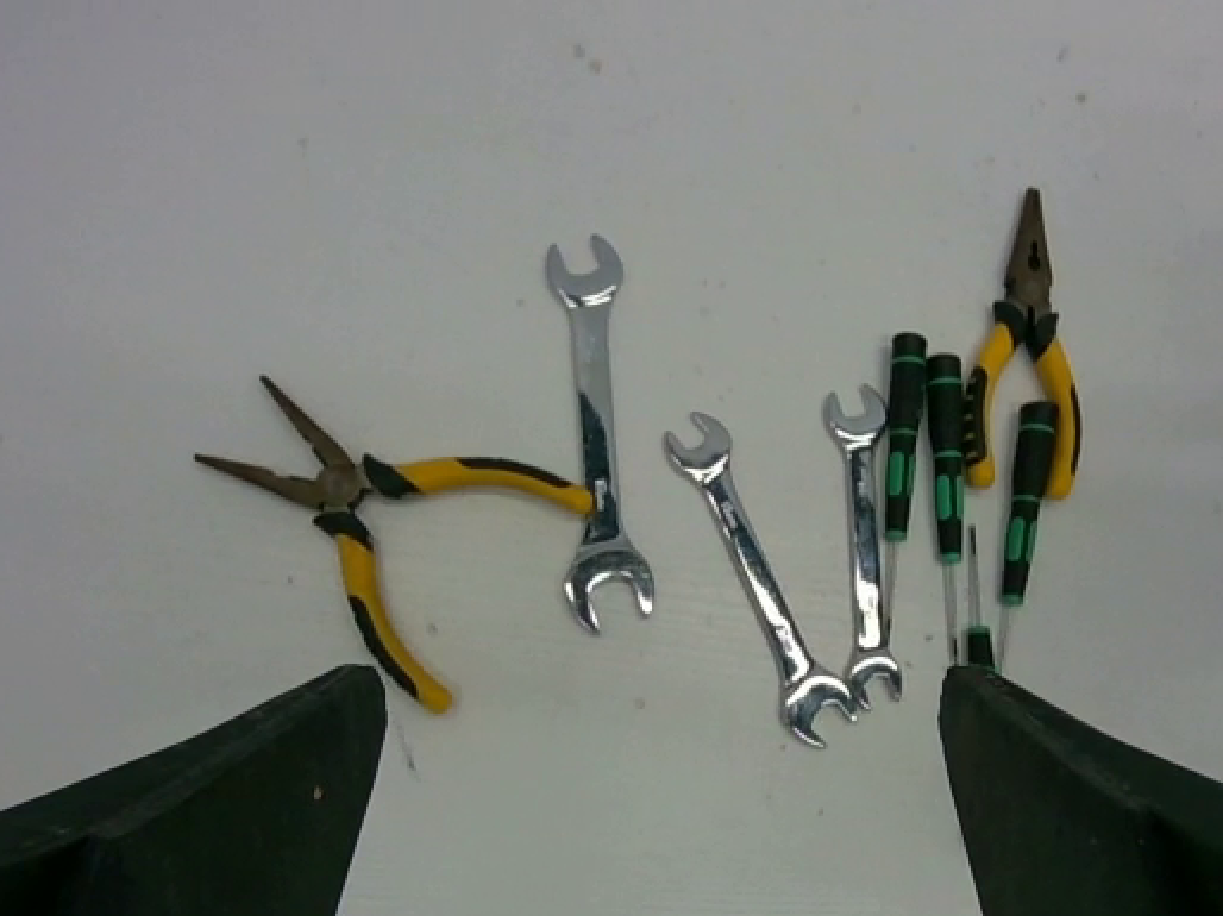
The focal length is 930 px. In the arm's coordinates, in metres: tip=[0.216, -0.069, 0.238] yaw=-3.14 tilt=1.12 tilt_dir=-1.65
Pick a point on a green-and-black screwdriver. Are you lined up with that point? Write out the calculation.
Green-and-black screwdriver: pixel (910, 346)
Where the gripper would land, going straight down: (590, 755)
Offset right in the picture ≈ 0.142 m
Offset up in the picture ≈ 0.187 m
Picture right, in the arm's axes = (cos(yaw), sin(yaw)) = (cos(-3.14), sin(-3.14)) = (-1.000, -0.002)
Picture up, in the arm's axes = (-sin(yaw), cos(yaw)) = (0.002, -1.000)
Move = offset right × picture right + offset up × picture up = 0.142 × (-1.000, -0.002) + 0.187 × (0.002, -1.000) = (-0.142, -0.187) m
Target = tip + move = (0.216, -0.069) + (-0.142, -0.187) = (0.074, -0.256) m
Distance to move = √((-0.142)² + (-0.187)²) = 0.235 m
Lined up (within 0.02 m)? 0.235 ≥ 0.02, so no
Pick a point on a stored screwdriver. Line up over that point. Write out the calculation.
Stored screwdriver: pixel (945, 386)
Where the gripper would land, going straight down: (590, 755)
Offset right in the picture ≈ 0.158 m
Offset up in the picture ≈ 0.168 m
Picture right, in the arm's axes = (cos(yaw), sin(yaw)) = (cos(-3.14), sin(-3.14)) = (-1.000, -0.002)
Picture up, in the arm's axes = (-sin(yaw), cos(yaw)) = (0.002, -1.000)
Move = offset right × picture right + offset up × picture up = 0.158 × (-1.000, -0.002) + 0.168 × (0.002, -1.000) = (-0.158, -0.168) m
Target = tip + move = (0.216, -0.069) + (-0.158, -0.168) = (0.058, -0.237) m
Distance to move = √((-0.158)² + (-0.168)²) = 0.231 m
Lined up already (within 0.02 m)? 0.231 ≥ 0.02, so no
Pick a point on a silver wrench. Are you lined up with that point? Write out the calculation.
Silver wrench: pixel (857, 434)
Where the gripper would land, going straight down: (590, 755)
Offset right in the picture ≈ 0.119 m
Offset up in the picture ≈ 0.147 m
Picture right, in the arm's axes = (cos(yaw), sin(yaw)) = (cos(-3.14), sin(-3.14)) = (-1.000, -0.002)
Picture up, in the arm's axes = (-sin(yaw), cos(yaw)) = (0.002, -1.000)
Move = offset right × picture right + offset up × picture up = 0.119 × (-1.000, -0.002) + 0.147 × (0.002, -1.000) = (-0.119, -0.147) m
Target = tip + move = (0.216, -0.069) + (-0.119, -0.147) = (0.097, -0.216) m
Distance to move = √((-0.119)² + (-0.147)²) = 0.189 m
Lined up (within 0.02 m)? 0.189 ≥ 0.02, so no
